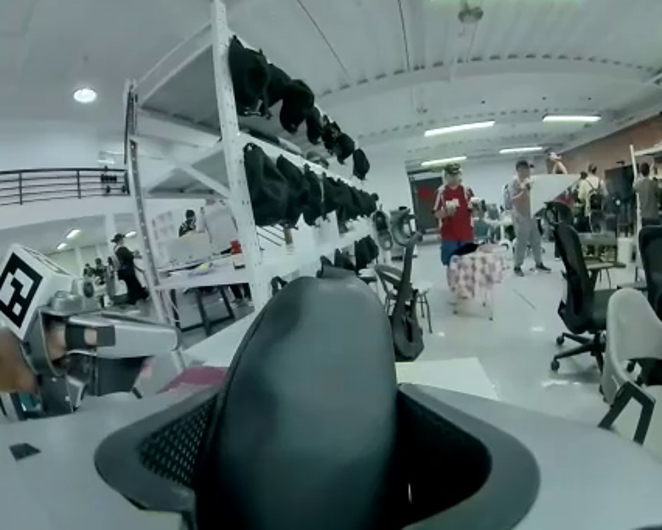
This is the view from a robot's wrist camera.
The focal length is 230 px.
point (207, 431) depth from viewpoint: 82 mm
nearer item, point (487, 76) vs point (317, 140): point (317, 140)
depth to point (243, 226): 638 mm
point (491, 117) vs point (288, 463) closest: point (288, 463)
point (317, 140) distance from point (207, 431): 1289 mm
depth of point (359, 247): 1689 mm
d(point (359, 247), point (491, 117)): 4258 mm
